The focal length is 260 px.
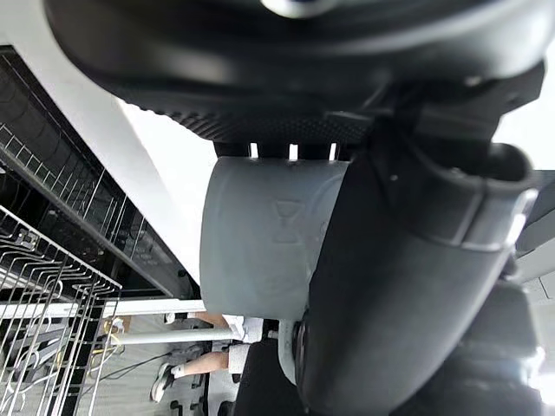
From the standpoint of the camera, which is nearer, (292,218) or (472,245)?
(472,245)

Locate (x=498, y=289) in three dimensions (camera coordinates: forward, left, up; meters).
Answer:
(0.062, -0.051, -0.017)

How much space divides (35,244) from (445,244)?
551mm

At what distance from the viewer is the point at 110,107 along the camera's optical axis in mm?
160

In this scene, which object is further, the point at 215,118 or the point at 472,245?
the point at 215,118

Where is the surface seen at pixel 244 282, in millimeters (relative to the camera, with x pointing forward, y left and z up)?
(92, 17, -22)

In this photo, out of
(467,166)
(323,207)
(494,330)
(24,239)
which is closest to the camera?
(467,166)

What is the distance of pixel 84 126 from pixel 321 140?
0.175 m

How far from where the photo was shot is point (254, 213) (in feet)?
0.296

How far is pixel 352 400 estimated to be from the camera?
0.227 feet

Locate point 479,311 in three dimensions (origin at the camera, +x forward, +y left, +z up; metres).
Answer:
(0.064, -0.047, -0.023)

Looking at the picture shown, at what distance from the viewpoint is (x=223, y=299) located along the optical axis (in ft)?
0.317

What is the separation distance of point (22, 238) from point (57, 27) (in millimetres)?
492

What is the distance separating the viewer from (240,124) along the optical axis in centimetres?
6.7

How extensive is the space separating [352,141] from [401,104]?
0.033 meters

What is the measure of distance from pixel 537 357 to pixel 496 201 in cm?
5.1

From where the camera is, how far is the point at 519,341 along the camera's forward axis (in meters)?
0.062

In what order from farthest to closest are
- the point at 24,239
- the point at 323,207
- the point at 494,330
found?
the point at 24,239 → the point at 323,207 → the point at 494,330

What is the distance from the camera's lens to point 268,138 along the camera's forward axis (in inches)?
3.04

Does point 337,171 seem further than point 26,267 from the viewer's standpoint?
No

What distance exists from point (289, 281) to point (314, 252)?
0.013 meters

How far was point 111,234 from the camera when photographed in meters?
0.362

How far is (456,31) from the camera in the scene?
0.120 feet
